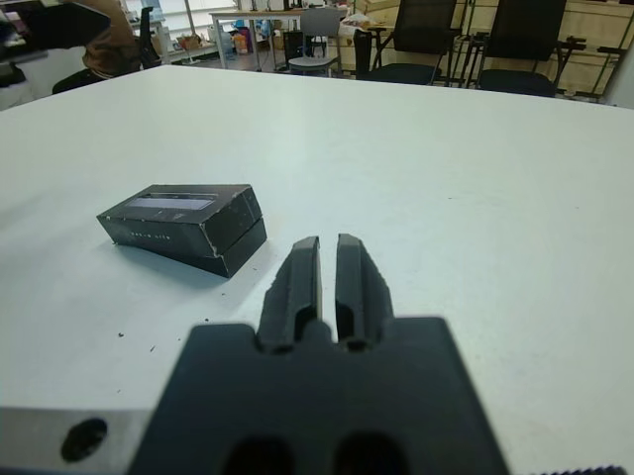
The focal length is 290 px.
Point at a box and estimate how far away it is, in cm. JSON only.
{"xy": [183, 229], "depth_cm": 18.0}
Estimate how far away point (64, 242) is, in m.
0.226
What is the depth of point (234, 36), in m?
3.358
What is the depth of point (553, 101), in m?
0.483
